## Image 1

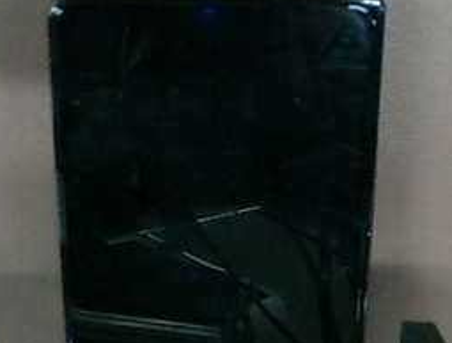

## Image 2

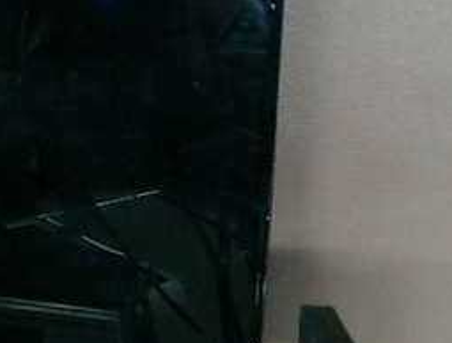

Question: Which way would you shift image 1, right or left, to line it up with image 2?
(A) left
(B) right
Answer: A

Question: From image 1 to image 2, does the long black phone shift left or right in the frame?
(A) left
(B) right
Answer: A

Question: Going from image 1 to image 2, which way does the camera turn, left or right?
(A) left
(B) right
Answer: B

